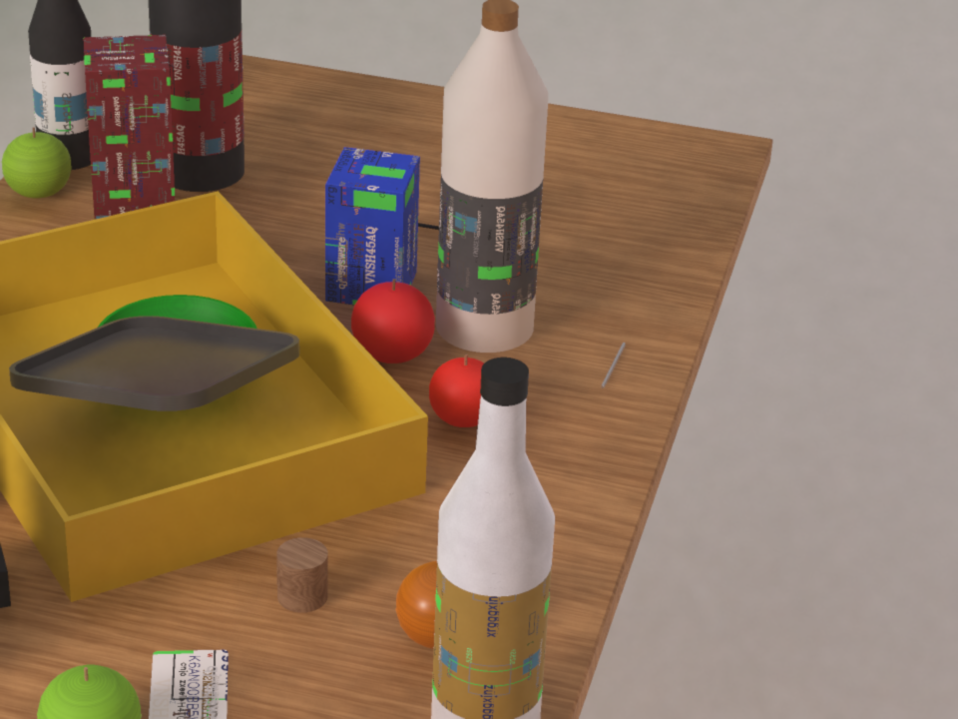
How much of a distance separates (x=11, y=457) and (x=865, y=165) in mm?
2477

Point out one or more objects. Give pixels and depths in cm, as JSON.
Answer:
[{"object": "box", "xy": [129, 123], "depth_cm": 196.4}, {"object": "tray", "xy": [155, 362], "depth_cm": 179.8}]

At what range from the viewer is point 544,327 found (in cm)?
198.4

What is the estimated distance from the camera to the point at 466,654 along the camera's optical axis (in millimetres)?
1464

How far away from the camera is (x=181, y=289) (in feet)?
6.586

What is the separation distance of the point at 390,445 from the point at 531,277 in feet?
0.892

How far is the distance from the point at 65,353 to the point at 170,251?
0.218 m

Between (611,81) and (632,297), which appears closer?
(632,297)

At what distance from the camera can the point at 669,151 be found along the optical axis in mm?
2275

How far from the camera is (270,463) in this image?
167.1 cm

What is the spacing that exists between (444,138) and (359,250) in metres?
0.158

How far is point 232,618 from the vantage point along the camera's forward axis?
1.633 m

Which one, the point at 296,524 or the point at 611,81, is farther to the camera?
the point at 611,81

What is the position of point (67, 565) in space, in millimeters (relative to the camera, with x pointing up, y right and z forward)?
(-152, -303, 1624)

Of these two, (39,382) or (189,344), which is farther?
(189,344)

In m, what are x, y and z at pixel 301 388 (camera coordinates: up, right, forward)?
(-0.025, -0.151, 1.881)

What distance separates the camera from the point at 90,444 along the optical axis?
5.911 ft

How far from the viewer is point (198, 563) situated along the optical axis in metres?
1.684
